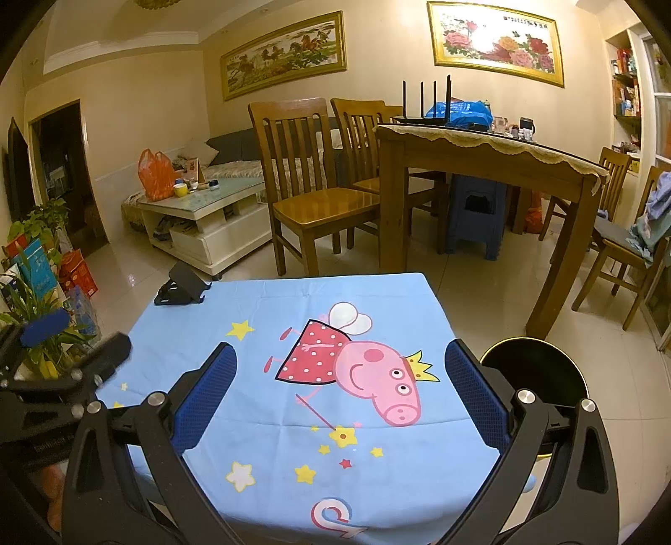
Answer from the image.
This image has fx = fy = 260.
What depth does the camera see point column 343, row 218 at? 0.99 m
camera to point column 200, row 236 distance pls 1.35 m
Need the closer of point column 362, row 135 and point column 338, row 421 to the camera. point column 338, row 421
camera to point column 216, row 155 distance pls 2.99 m
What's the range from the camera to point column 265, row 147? 1.08 m
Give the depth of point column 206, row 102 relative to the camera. 2.96 m
